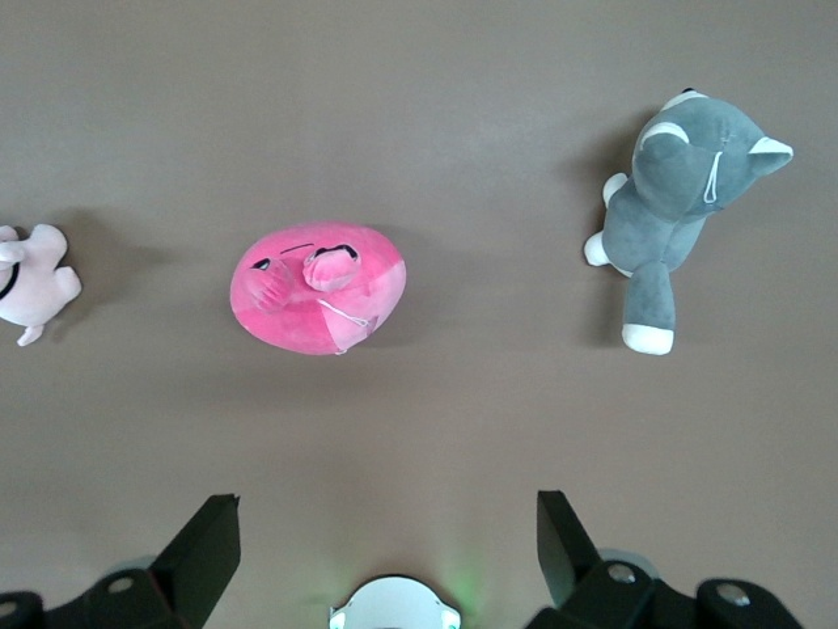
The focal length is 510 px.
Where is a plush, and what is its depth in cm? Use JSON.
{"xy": [316, 287], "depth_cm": 45.0}
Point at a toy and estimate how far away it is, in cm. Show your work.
Pixel: (36, 288)
Edge pixels: (40, 224), (40, 336)
Apparent size = 336 - 224 = 112 px
Real size ≈ 13.8 cm
Depth = focal length × real size / apparent size = 510 × 13.8 / 112 = 62.8 cm
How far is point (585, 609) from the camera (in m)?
0.093
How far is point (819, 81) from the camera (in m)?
0.582
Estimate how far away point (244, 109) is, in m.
0.591
